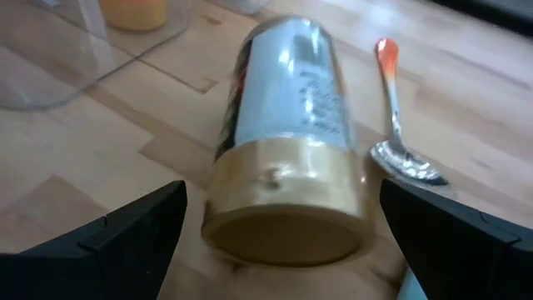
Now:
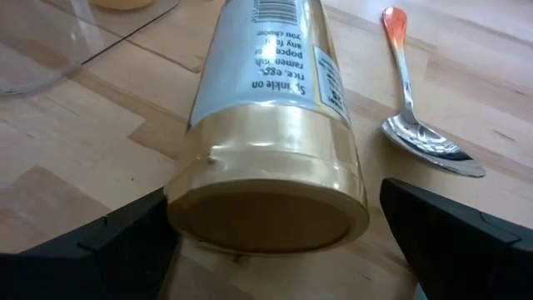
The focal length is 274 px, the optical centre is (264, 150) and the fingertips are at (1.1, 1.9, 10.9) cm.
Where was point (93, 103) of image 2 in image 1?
[107, 118]
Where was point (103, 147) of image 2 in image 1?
[116, 160]
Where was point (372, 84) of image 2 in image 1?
[363, 110]
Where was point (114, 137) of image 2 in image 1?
[126, 152]
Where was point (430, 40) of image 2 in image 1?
[419, 72]
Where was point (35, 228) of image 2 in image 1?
[47, 232]
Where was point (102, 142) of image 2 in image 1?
[114, 155]
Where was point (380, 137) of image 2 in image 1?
[368, 161]
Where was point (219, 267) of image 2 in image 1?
[220, 276]
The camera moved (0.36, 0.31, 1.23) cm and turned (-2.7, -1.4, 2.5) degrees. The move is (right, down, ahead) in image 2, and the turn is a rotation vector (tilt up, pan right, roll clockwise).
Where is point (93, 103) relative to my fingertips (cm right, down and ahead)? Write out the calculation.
Same point in image 1: (107, 118)
Lens distortion: small
With the camera's turn undone = (107, 118) rotated by (2.7, 1.4, -2.5) degrees = (113, 112)
Shift in x = 113 - 93 = 20 px
Pixels from centre = 113 - 264 = -151 px
Depth = (focal length · move right - pixels from centre · move ahead) / shift = (274 · 0.36 - (-151) · 1.23) / 20 = (98.64 - (-185.73)) / 20 = 284.37 / 20 = 14.2 cm
Right of the camera = (x - centre x) · depth / focal length = (93 - 264) · 14.2 / 274 = -8.9 cm
Down from the camera = (y - centre y) · depth / focal length = (103 - 150) · 14.2 / 274 = -2.4 cm
From the fingertips = (right, down, depth) - fingertips = (-8.9, -2.4, 14.2) - (1.1, 1.9, 10.9) = (-10.0, -4.3, 3.3) cm
Between the fingers? no
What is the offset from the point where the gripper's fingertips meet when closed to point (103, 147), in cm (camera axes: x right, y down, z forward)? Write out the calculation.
Same point in image 1: (116, 160)
Lens distortion: small
With the camera's turn undone = (116, 160) rotated by (2.7, 1.4, -2.5) degrees = (125, 153)
Shift in x = 125 - 103 = 22 px
Pixels from centre = 125 - 264 = -139 px
Depth = (focal length · move right - pixels from centre · move ahead) / shift = (274 · 0.36 - (-139) · 1.23) / 22 = (98.64 - (-170.97)) / 22 = 269.61 / 22 = 12.3 cm
Right of the camera = (x - centre x) · depth / focal length = (103 - 264) · 12.3 / 274 = -7.2 cm
Down from the camera = (y - centre y) · depth / focal length = (147 - 150) · 12.3 / 274 = -0.1 cm
From the fingertips = (right, down, depth) - fingertips = (-7.2, -0.1, 12.3) - (1.1, 1.9, 10.9) = (-8.3, -2.0, 1.4) cm
Between the fingers? no
